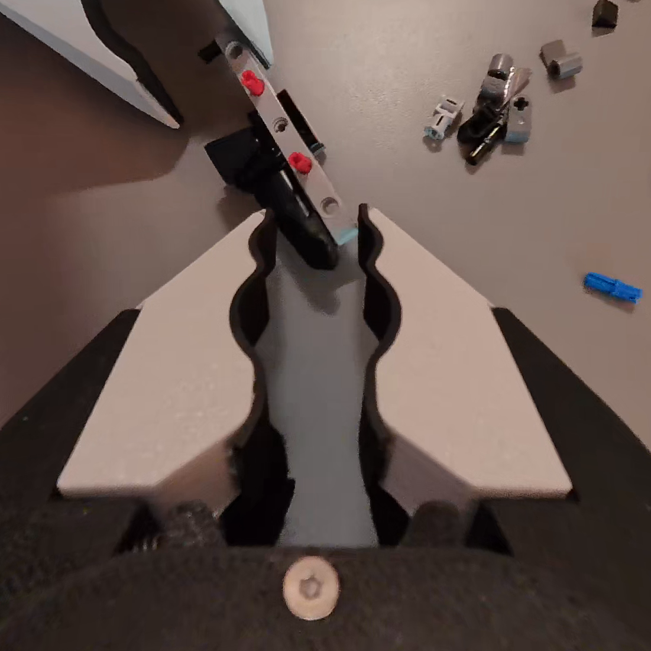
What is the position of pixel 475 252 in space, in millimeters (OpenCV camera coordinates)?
(51, -27, 161)

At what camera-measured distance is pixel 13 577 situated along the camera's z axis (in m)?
0.058

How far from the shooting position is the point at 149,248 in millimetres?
171

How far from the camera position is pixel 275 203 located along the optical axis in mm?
151

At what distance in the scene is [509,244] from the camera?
0.160 m

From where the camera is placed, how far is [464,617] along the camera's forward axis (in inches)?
2.06

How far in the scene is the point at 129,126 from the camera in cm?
17.4

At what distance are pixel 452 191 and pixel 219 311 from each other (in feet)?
0.347

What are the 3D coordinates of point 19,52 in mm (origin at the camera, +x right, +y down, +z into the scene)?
(-126, -113, 179)

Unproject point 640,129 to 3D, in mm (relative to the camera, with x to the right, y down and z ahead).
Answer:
(108, -69, 157)

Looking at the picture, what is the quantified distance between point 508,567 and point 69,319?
0.164 metres

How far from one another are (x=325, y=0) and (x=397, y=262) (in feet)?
0.427

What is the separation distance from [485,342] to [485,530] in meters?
0.032

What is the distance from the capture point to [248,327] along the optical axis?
10.4 centimetres

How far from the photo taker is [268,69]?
6.22 inches

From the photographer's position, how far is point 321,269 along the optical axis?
0.151 metres
